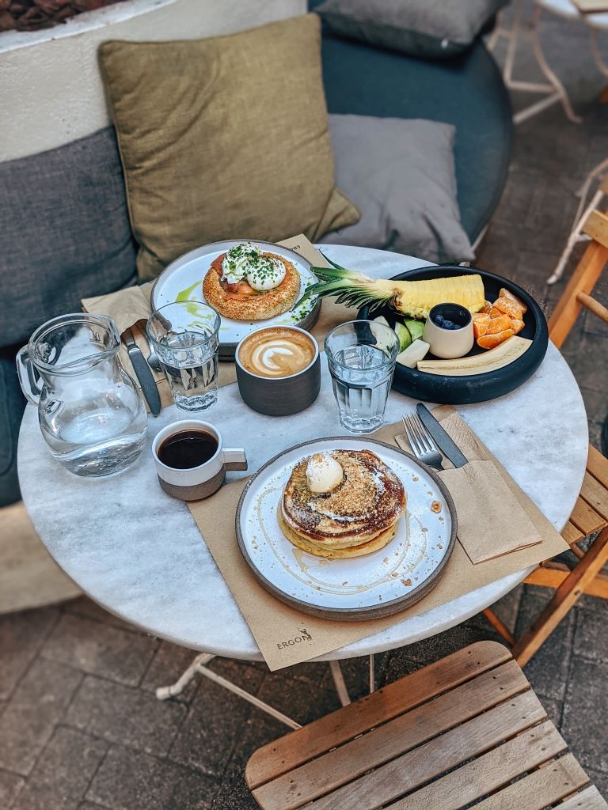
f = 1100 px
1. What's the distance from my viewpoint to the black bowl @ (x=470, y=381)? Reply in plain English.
I'd estimate 1.40 meters.
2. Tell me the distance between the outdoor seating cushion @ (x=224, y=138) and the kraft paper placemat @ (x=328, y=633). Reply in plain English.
About 0.98 meters, straight-line.
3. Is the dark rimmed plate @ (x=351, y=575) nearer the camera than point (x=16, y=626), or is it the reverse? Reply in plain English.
The dark rimmed plate @ (x=351, y=575) is the nearer one.
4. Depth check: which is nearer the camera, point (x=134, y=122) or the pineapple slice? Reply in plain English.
It's the pineapple slice.
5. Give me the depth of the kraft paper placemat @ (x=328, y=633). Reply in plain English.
Close to 1.20 meters.
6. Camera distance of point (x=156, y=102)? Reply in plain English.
1.82 meters, roughly.
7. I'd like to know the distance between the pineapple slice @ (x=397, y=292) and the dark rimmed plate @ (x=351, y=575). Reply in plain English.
It's about 0.45 meters.
